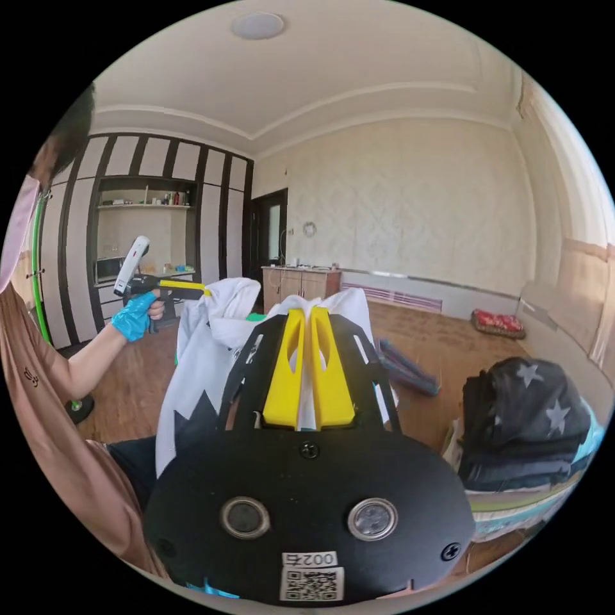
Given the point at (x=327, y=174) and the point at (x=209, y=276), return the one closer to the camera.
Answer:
The point at (x=327, y=174).
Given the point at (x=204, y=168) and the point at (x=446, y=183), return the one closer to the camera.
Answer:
The point at (x=446, y=183).
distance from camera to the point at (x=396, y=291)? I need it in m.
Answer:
Roughly 2.40 metres.
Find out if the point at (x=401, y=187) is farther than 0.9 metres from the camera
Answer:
Yes.
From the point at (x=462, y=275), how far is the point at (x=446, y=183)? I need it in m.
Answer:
Roughly 1.28 metres.
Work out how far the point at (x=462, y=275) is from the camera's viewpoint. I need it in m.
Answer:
Roughly 1.81 metres.
